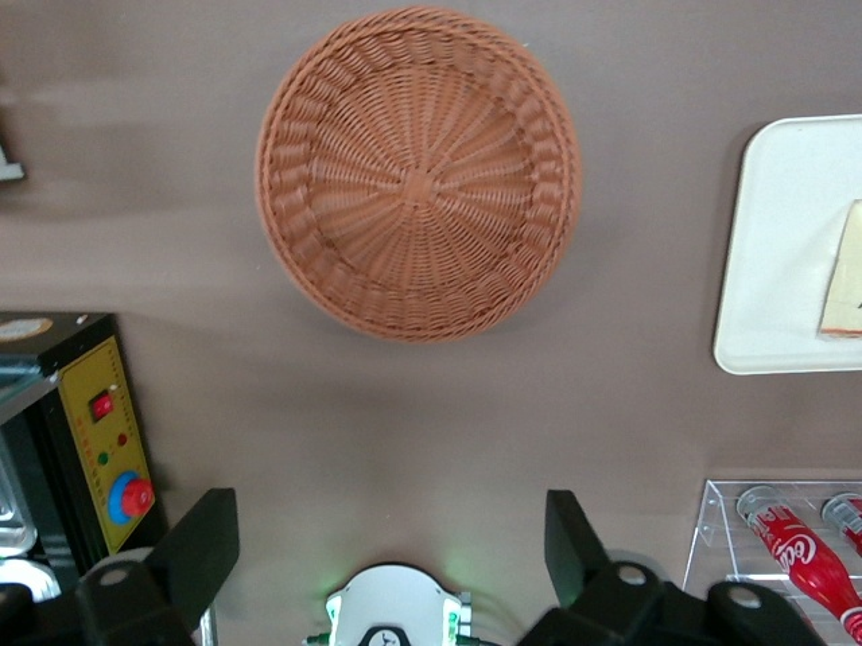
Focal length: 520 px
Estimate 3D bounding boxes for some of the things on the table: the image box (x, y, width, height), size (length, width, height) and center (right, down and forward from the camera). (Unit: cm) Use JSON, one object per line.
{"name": "round wicker basket", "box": [256, 7, 325, 335], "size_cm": [28.3, 27.9, 6.0], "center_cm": [-1.2, -12.7, 49.5]}

